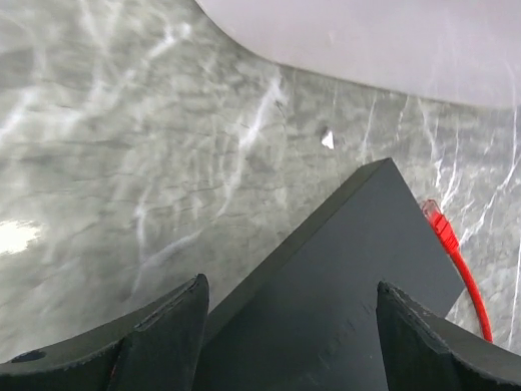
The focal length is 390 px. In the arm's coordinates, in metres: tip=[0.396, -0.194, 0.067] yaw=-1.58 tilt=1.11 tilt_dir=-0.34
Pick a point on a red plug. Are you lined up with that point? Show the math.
Red plug: at (454, 246)
Spot straight below the gripper: (260, 289)
Gap right in the picture ≈ 0.158 m
Gap up in the picture ≈ 0.032 m
Picture right, in the arm's axes = (cos(yaw), sin(yaw)) = (cos(-1.58), sin(-1.58)) = (-0.009, -1.000)
Picture up, in the arm's axes = (-sin(yaw), cos(yaw)) = (1.000, -0.009)
Move = gap right * picture right + gap up * picture up = 0.158 * (-0.009, -1.000) + 0.032 * (1.000, -0.009) = (0.031, -0.158) m
New position = tip + move = (0.396, -0.194) + (0.031, -0.158) = (0.427, -0.352) m
Length of the move = sqrt(0.031^2 + (-0.158)^2) = 0.161 m
Lined up (within 0.02 m)? 0.161 >= 0.02, so no
